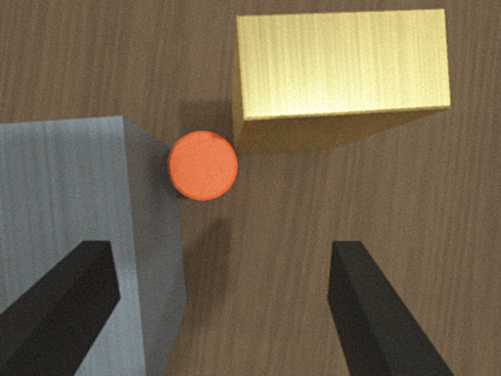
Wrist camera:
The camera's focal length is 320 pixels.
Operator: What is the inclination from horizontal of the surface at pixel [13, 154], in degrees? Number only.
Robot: 0
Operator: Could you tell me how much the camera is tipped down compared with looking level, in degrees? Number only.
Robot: 86
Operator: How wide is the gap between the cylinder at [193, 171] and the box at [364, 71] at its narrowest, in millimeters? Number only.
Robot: 5
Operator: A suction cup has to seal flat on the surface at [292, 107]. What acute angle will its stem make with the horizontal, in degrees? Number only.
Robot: 90
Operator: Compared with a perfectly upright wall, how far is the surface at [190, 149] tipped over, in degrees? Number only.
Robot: 90
